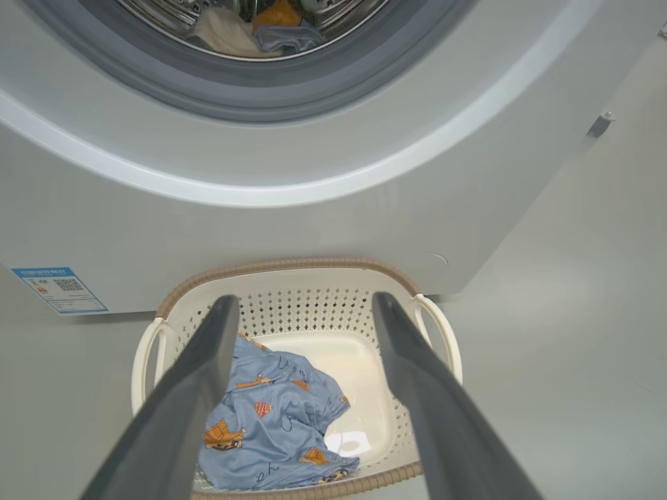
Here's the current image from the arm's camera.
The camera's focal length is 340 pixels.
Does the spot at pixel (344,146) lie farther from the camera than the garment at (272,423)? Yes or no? No
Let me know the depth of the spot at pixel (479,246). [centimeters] About 41.0 cm
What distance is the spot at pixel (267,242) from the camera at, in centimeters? About 33.4 cm
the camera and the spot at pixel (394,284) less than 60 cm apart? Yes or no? Yes
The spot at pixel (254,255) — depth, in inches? About 13.6 in
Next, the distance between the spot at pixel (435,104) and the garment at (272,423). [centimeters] About 31.8 cm
